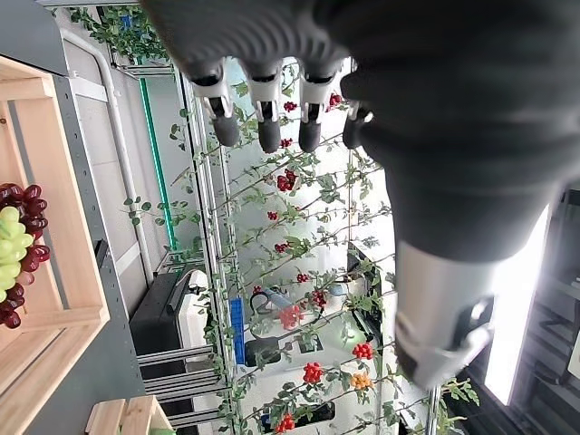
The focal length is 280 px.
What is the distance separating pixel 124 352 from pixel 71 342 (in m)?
0.392

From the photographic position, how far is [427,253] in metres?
0.067

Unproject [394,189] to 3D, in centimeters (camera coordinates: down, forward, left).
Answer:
(-1.0, 6.7, -2.3)

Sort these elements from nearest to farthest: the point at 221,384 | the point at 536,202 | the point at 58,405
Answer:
the point at 536,202, the point at 58,405, the point at 221,384

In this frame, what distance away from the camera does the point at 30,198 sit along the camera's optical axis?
0.362 metres

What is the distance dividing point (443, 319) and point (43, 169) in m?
0.484

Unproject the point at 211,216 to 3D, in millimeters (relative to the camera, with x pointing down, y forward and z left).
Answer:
(-54, 871, 259)

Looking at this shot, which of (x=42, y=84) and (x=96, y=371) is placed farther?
(x=96, y=371)

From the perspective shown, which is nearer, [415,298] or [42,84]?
[415,298]

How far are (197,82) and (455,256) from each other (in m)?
0.107

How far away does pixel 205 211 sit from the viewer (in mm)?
871

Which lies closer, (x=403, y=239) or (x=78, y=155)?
(x=403, y=239)

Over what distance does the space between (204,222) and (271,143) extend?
2.328ft

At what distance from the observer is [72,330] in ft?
1.338

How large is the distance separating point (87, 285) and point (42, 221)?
0.104m

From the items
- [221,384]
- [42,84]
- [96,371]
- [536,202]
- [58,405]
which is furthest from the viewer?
[221,384]

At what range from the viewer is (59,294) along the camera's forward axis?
0.415 metres

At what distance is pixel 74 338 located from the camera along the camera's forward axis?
39.5 cm

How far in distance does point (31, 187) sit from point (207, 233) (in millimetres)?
487

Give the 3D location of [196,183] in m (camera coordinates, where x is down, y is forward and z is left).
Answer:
(-0.153, 0.870, 0.306)

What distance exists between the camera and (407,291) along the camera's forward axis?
0.076 meters

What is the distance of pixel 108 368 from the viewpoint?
630mm

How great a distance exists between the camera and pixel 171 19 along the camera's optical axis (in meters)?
0.070
